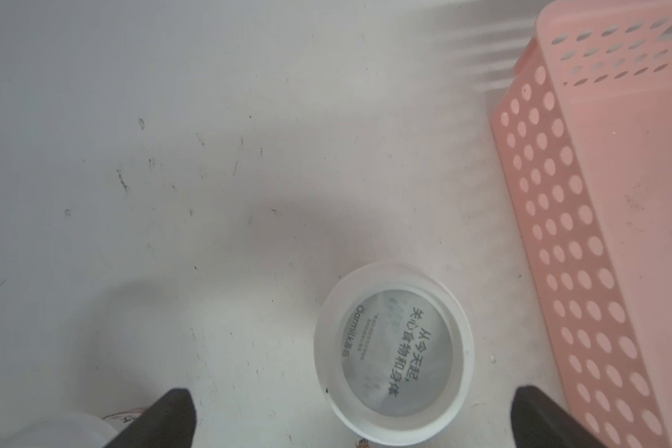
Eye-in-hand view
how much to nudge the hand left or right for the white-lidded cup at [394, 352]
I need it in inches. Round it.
Should be 1 in to the right.

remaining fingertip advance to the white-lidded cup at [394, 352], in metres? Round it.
0.04 m.

